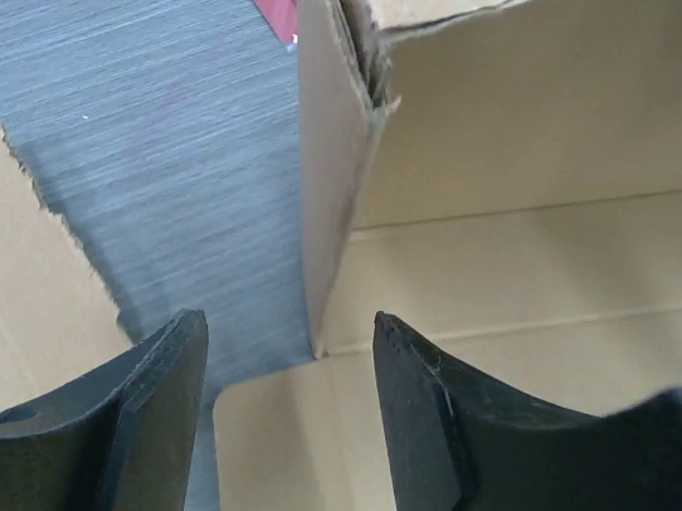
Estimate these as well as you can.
Prompt: If I push the cardboard seen at column 6, row 314 from its right side, will it move away from the centre or toward the centre of the photo?
Response: away from the centre

Prompt: To hold on to the cardboard seen at column 6, row 314 for as long as possible while panning, which way should the camera go, left or right?
Response: left

